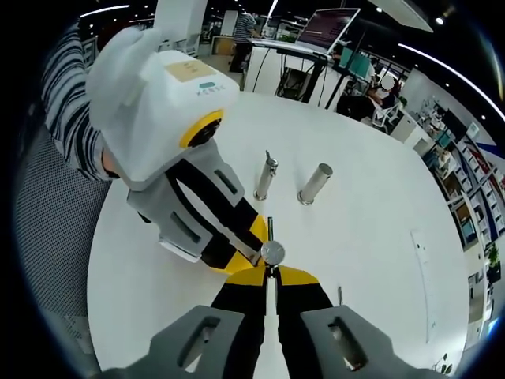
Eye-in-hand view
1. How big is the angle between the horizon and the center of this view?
Roughly 53 deg
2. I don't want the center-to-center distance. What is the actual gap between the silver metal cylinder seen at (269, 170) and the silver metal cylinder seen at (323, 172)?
Roughly 0.05 m
